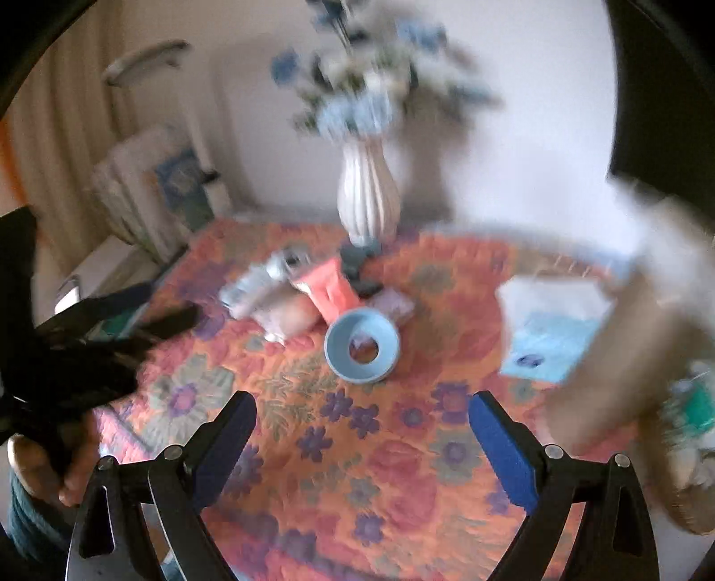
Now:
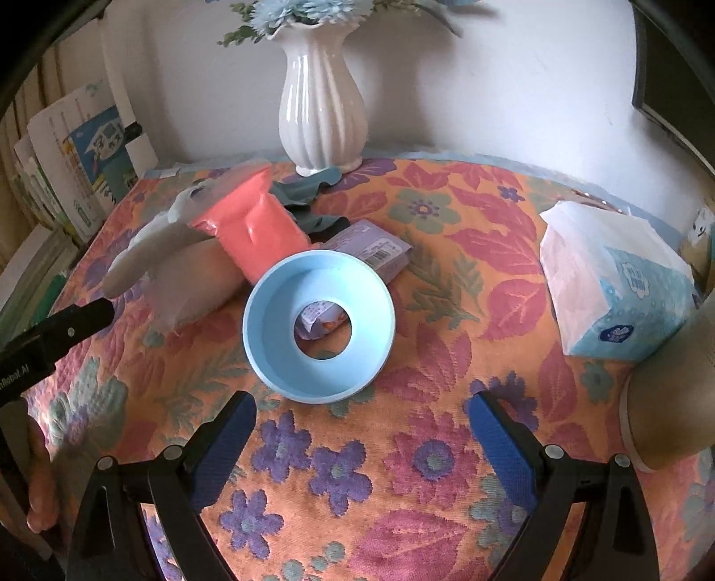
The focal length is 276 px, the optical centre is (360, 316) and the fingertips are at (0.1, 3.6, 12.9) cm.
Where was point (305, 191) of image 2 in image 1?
[356, 259]
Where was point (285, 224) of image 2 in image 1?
[348, 291]
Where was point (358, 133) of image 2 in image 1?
[393, 214]
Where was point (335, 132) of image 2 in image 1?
[377, 214]
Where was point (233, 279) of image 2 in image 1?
[314, 318]
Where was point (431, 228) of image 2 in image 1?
[435, 292]
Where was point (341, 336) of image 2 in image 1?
[373, 352]
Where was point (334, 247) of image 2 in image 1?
[373, 304]
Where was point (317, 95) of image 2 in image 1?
[365, 186]
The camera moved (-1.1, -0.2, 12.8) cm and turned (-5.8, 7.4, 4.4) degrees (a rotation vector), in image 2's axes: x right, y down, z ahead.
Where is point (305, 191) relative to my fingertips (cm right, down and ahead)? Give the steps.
Same point in image 1: (356, 259)
Lens distortion: too large to triangulate
Depth ≈ 22.7 cm
Right of the camera ≈ -4.9 cm
Down from the camera ≈ -11.3 cm
From the fingertips = (right, down, depth) - fingertips = (-4.9, -11.3, 22.7) - (0.1, 3.6, 12.9) = (-5.0, -14.9, 9.8) cm
Between the fingers? no
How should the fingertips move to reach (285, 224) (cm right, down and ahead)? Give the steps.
Same point in image 1: (348, 291)
Lens distortion: too large to triangulate
Depth ≈ 13.4 cm
Right of the camera ≈ -3.9 cm
Down from the camera ≈ -4.8 cm
From the fingertips = (right, down, depth) - fingertips = (-3.9, -4.8, 13.4) - (0.1, 3.6, 12.9) = (-4.0, -8.4, 0.5) cm
Between the fingers? no
